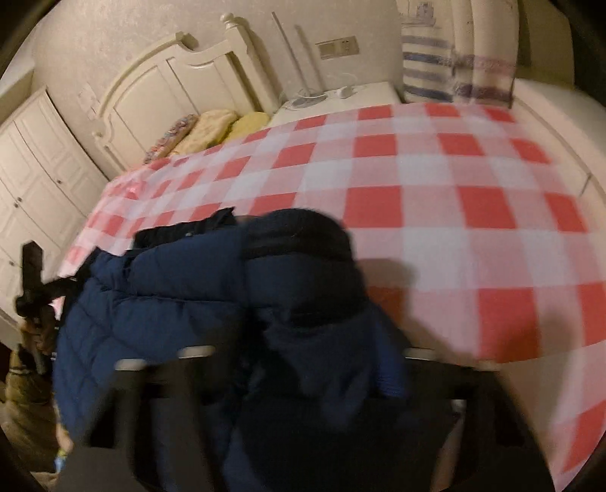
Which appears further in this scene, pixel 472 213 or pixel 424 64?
pixel 424 64

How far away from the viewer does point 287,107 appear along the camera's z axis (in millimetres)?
875

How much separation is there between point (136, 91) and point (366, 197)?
1482 mm

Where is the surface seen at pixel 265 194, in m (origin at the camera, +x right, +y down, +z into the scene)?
(-0.048, -0.066, 0.274)

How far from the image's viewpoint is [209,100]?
0.938 metres

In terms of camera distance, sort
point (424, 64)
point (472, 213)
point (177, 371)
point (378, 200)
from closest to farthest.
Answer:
point (177, 371) < point (472, 213) < point (378, 200) < point (424, 64)

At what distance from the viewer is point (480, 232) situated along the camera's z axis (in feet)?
0.494

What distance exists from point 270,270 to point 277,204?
0.153m

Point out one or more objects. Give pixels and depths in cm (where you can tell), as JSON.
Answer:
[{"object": "cream headboard", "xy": [182, 72], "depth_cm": 78.7}, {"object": "dark cuff", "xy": [299, 231], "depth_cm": 11.8}, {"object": "striped curtain", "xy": [455, 57]}, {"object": "white wardrobe", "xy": [34, 159]}, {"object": "jacket", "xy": [159, 303]}]

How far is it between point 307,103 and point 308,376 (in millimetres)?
963

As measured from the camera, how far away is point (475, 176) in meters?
0.183

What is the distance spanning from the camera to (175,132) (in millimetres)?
835

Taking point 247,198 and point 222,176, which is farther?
point 222,176

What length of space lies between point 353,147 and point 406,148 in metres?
0.069

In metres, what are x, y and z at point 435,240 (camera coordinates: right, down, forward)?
(0.102, -0.007, 0.163)

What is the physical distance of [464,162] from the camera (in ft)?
0.649

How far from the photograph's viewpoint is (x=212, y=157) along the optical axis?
421 millimetres

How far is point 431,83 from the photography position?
49.0 centimetres
